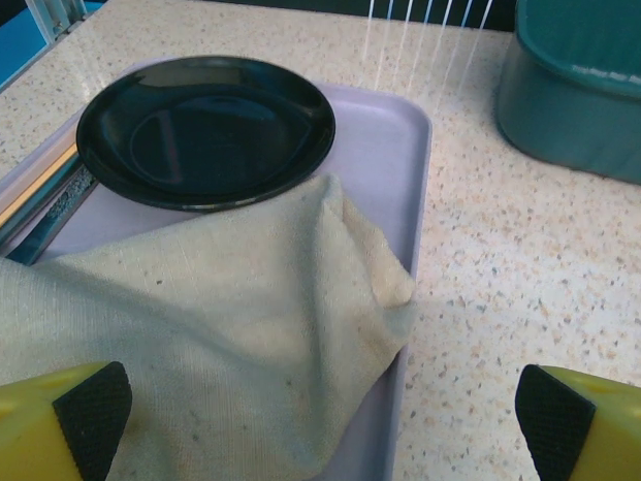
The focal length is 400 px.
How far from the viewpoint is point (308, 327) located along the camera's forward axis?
6.01 inches

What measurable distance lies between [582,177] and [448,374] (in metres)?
0.175

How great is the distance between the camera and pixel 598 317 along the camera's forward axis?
19.4cm

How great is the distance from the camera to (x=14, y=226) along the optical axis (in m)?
0.201

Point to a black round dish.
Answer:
[204,131]

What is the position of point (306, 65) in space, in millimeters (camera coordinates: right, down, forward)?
(-12, -146, 334)

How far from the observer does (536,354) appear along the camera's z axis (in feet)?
0.592

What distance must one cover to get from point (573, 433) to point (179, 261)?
15.0cm

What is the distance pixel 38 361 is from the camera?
121mm

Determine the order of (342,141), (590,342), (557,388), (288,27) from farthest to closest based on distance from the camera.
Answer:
(288,27) > (342,141) > (590,342) > (557,388)

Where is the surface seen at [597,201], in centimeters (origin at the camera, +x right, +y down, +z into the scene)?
(17.0, -2.4, 24.6)

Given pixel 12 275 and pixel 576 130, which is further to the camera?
pixel 576 130

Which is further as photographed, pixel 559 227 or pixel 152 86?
pixel 152 86

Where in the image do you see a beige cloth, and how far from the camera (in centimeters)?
(214, 332), 15.3 centimeters

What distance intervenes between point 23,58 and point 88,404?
17.01 inches

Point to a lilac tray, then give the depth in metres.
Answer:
(385, 167), 0.247 metres

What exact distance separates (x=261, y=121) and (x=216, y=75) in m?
0.052

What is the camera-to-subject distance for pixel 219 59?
279mm

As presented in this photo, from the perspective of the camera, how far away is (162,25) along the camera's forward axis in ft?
1.216

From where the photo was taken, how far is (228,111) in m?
0.264
